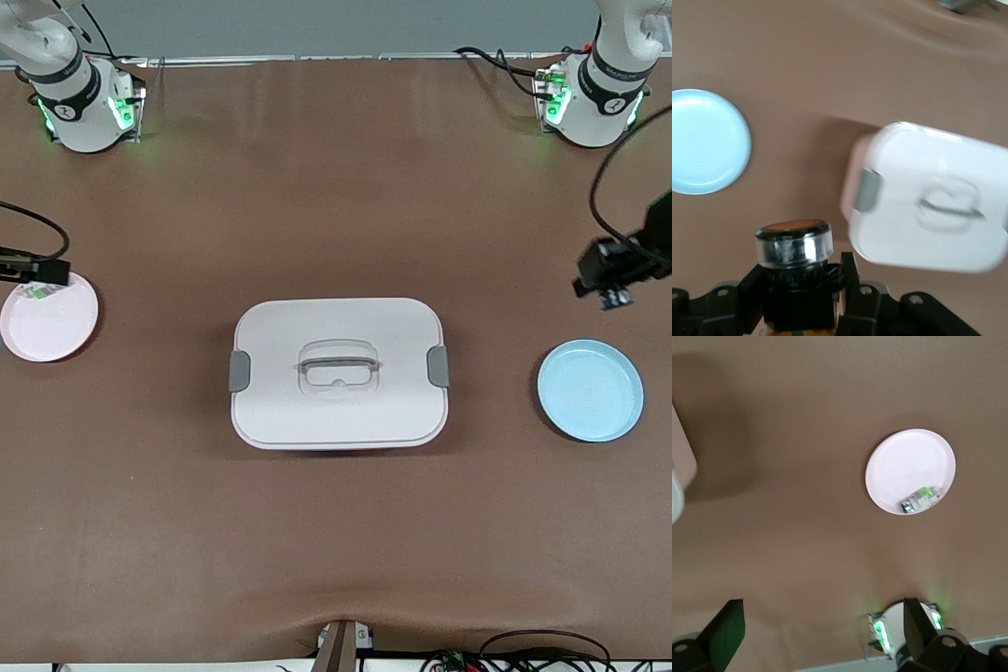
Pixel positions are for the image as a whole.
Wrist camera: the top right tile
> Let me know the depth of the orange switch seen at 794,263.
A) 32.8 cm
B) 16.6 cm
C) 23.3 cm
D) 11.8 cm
D) 11.8 cm
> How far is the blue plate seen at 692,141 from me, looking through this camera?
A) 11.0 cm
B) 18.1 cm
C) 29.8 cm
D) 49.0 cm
D) 49.0 cm
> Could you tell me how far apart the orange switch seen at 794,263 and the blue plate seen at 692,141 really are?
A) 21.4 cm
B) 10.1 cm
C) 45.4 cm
C) 45.4 cm
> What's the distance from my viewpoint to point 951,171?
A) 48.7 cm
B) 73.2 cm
A) 48.7 cm
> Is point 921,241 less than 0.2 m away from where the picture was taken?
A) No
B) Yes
A) No
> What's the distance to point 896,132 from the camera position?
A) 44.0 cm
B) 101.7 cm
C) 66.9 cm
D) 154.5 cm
A) 44.0 cm
